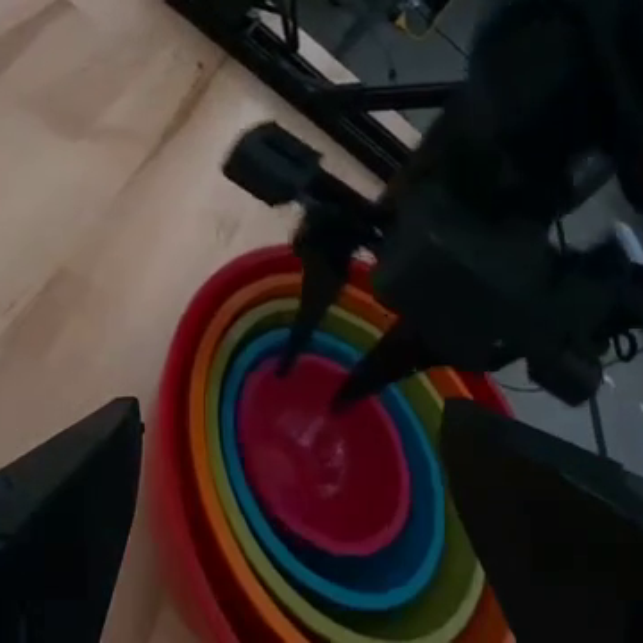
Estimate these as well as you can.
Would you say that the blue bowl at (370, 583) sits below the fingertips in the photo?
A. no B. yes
B.
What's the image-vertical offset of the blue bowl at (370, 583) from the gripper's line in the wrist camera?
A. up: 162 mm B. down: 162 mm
B.
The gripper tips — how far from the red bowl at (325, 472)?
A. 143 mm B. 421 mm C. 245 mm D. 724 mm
C.
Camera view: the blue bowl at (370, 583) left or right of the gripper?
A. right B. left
A.
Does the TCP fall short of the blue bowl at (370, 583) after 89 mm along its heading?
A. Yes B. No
A.
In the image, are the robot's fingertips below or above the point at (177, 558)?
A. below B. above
B.
